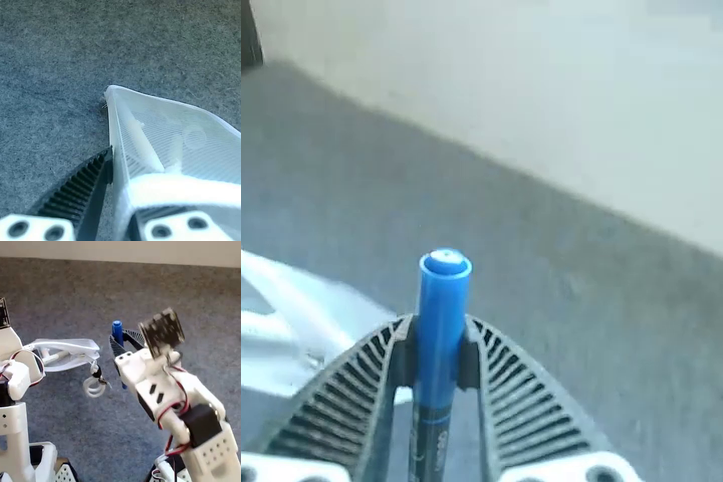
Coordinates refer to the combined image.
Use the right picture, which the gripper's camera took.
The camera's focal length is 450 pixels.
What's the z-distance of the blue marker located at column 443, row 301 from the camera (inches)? 4.6 inches
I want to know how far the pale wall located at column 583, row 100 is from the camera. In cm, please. 47.0 centimeters
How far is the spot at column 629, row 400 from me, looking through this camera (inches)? 14.4 inches
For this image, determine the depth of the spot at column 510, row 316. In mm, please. 413 millimeters
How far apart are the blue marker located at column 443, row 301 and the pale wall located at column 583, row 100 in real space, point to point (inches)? 15.9 inches
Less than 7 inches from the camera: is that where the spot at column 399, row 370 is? Yes
